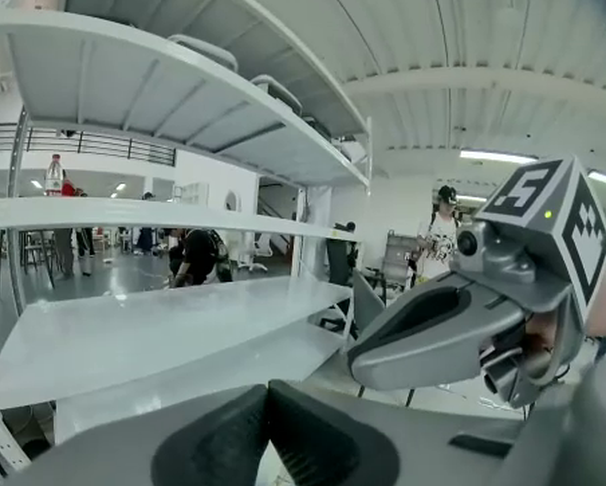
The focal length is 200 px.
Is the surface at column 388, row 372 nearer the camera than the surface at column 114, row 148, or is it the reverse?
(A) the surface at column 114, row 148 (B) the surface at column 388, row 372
B
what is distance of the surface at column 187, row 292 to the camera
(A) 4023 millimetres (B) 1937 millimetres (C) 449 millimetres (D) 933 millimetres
D
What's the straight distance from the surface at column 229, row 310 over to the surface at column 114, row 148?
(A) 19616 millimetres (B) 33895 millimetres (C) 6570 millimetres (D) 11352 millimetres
C
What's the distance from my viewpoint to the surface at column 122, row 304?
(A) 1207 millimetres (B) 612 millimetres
B
